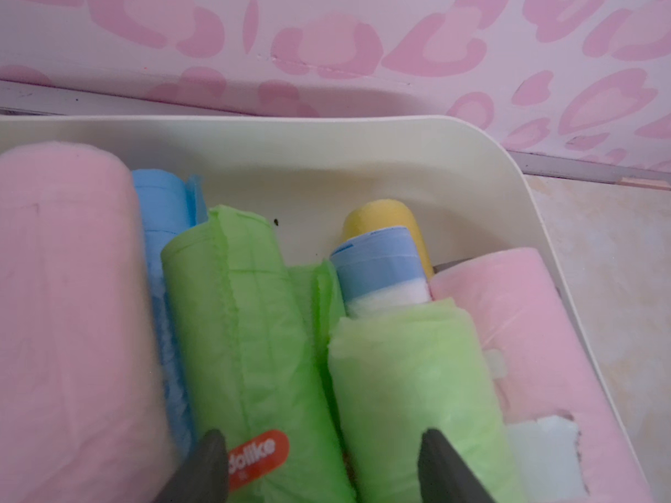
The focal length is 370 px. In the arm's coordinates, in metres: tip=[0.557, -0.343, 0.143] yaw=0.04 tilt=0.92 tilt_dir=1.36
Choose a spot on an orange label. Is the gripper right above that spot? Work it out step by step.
Orange label: at (259, 459)
Spot straight below the gripper: (308, 443)
Offset right in the picture ≈ -0.014 m
Offset up in the picture ≈ -0.002 m
Picture right, in the arm's axes = (cos(yaw), sin(yaw)) = (cos(0.04), sin(0.04)) = (0.999, 0.040)
Picture up, in the arm's axes = (-sin(yaw), cos(yaw)) = (-0.040, 0.999)
Move = offset right × picture right + offset up × picture up = -0.014 × (0.999, 0.040) + (-0.002) × (-0.040, 0.999) = (-0.014, -0.003) m
New position = tip + move = (0.557, -0.343) + (-0.014, -0.003) = (0.543, -0.346) m
Distance to move = √((-0.014)² + (-0.003)²) = 0.014 m
Lined up (within 0.02 m)? 0.014 < 0.02, so yes
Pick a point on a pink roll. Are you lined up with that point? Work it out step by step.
Pink roll: at (51, 308)
Spot straight below the gripper: (308, 443)
Offset right in the picture ≈ -0.070 m
Offset up in the picture ≈ 0.031 m
Picture right, in the arm's axes = (cos(yaw), sin(yaw)) = (cos(0.04), sin(0.04)) = (0.999, 0.040)
Picture up, in the arm's axes = (-sin(yaw), cos(yaw)) = (-0.040, 0.999)
Move = offset right × picture right + offset up × picture up = -0.070 × (0.999, 0.040) + 0.031 × (-0.040, 0.999) = (-0.071, 0.028) m
New position = tip + move = (0.557, -0.343) + (-0.071, 0.028) = (0.486, -0.315) m
Distance to move = √((-0.071)² + 0.028²) = 0.076 m
Lined up (within 0.02 m)? 0.076 ≥ 0.02, so no
